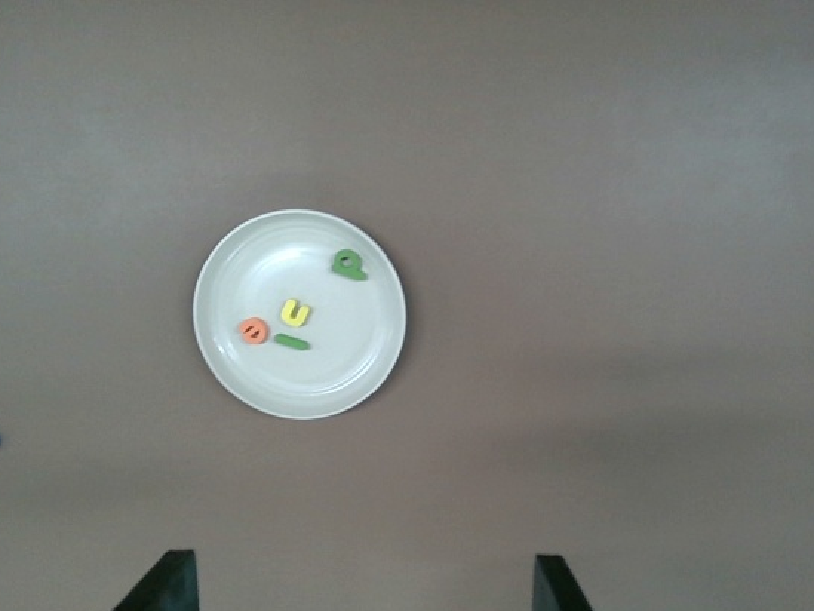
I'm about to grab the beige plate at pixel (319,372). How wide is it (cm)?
From the image, the width of the beige plate at pixel (319,372) is estimated at 20.1 centimetres.
